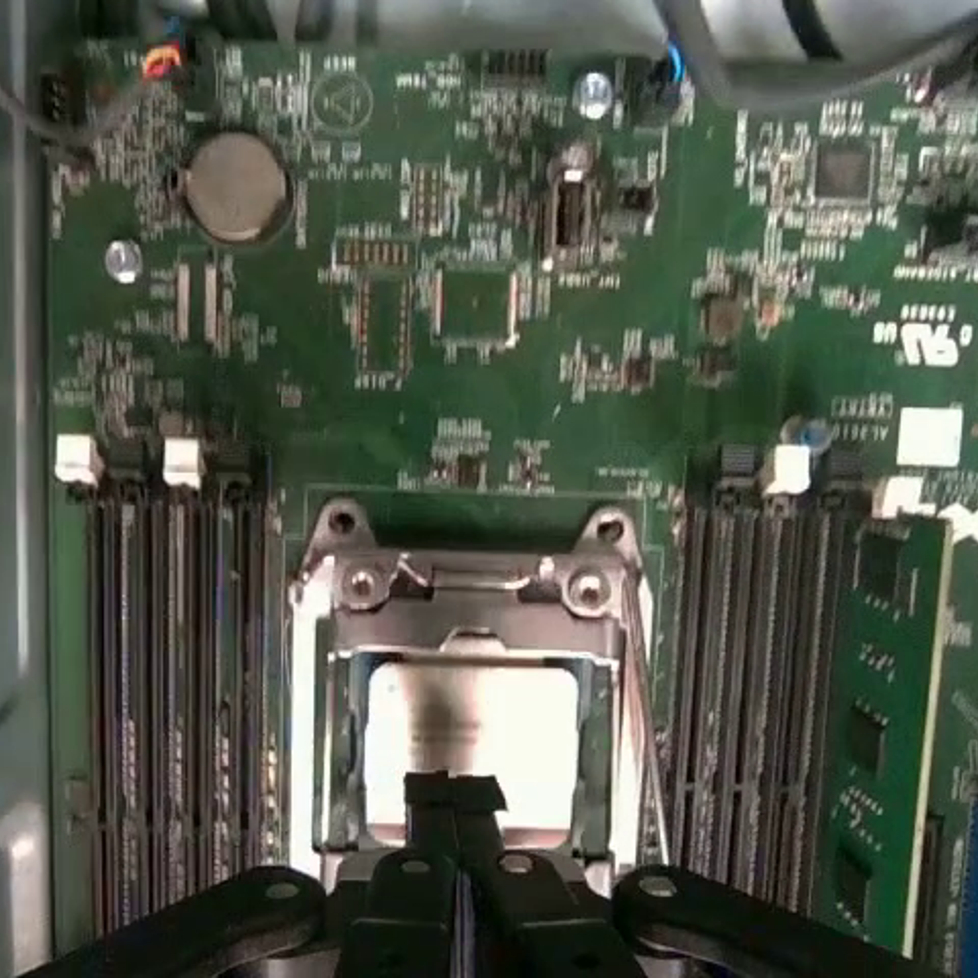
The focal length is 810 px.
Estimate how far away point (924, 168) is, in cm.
16.5
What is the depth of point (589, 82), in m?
0.16
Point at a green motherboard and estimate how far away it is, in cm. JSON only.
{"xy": [469, 306], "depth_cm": 16.8}
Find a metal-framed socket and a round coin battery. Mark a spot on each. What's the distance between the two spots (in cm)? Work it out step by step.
Metal-framed socket: pixel (465, 585), depth ~ 16.7 cm
Round coin battery: pixel (235, 188), depth ~ 16.0 cm
Offset in the image plane ~ 9.2 cm
Depth offset = 16.7 - 16.0 = 0.7 cm
Total distance = sqrt(offset in the image plane**2 + depth offset**2) = sqrt(9.2**2 + 0.7**2) = 9.2 cm
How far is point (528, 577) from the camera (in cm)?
16.7
